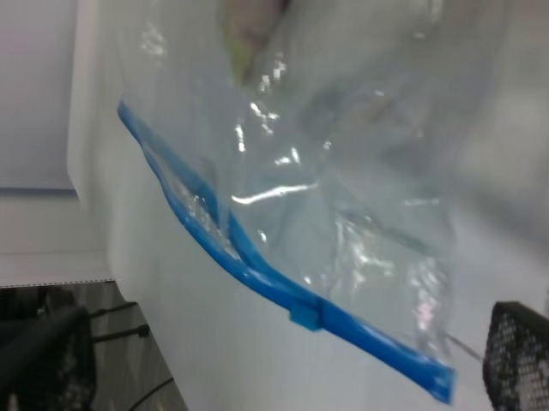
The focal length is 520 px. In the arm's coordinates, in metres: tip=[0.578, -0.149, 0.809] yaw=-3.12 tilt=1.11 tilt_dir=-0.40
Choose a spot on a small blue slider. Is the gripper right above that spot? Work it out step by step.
Small blue slider: at (306, 316)
Where the gripper would land: (509, 302)
Offset right in the picture ≈ -0.033 m
Offset up in the picture ≈ -0.005 m
Picture right, in the arm's axes = (cos(yaw), sin(yaw)) = (cos(-3.12), sin(-3.12)) = (-1.000, -0.022)
Picture up, in the arm's axes = (-sin(yaw), cos(yaw)) = (0.022, -1.000)
Move = offset right × picture right + offset up × picture up = -0.033 × (-1.000, -0.022) + (-0.005) × (0.022, -1.000) = (0.033, 0.006) m
Target = tip + move = (0.578, -0.149) + (0.033, 0.006) = (0.611, -0.143) m
Length of the move = √(0.033² + 0.006²) = 0.034 m
Lined up (within 0.02 m)? 0.034 ≥ 0.02, so no
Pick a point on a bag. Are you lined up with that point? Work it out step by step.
Bag: at (343, 171)
Where the gripper would land: (509, 302)
Offset right in the picture ≈ -0.079 m
Offset up in the picture ≈ 0.044 m
Picture right, in the arm's axes = (cos(yaw), sin(yaw)) = (cos(-3.12), sin(-3.12)) = (-1.000, -0.022)
Picture up, in the arm's axes = (-sin(yaw), cos(yaw)) = (0.022, -1.000)
Move = offset right × picture right + offset up × picture up = -0.079 × (-1.000, -0.022) + 0.044 × (0.022, -1.000) = (0.080, -0.042) m
Target = tip + move = (0.578, -0.149) + (0.080, -0.042) = (0.658, -0.191) m
Length of the move = √(0.080² + (-0.042)²) = 0.090 m
Lined up (within 0.02 m)? 0.090 ≥ 0.02, so no
